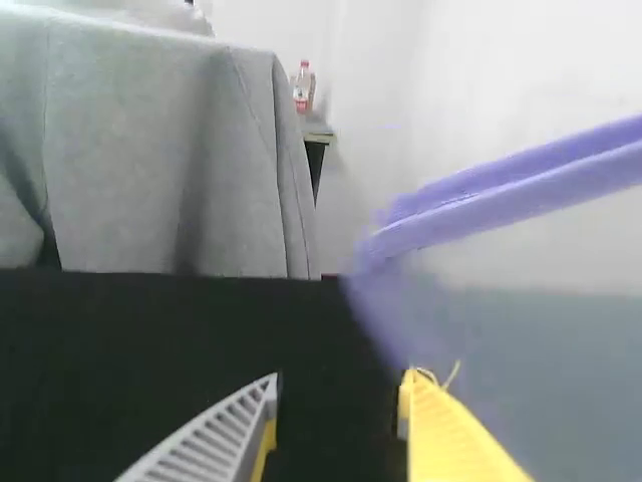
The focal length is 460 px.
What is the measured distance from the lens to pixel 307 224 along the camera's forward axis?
2.131 feet

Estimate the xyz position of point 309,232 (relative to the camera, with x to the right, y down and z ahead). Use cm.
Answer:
(-0.1, -0.4, 65.8)

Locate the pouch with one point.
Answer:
(512, 191)

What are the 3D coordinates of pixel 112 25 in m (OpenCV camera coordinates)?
(-0.214, -0.227, 0.497)

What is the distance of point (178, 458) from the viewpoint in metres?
0.09

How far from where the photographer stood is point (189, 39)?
20.60 inches

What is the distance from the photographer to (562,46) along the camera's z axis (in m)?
1.01

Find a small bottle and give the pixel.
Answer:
(301,88)

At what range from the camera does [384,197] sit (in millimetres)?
1903

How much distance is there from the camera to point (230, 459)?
0.282ft

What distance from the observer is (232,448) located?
0.09 meters

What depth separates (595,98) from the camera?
905 millimetres
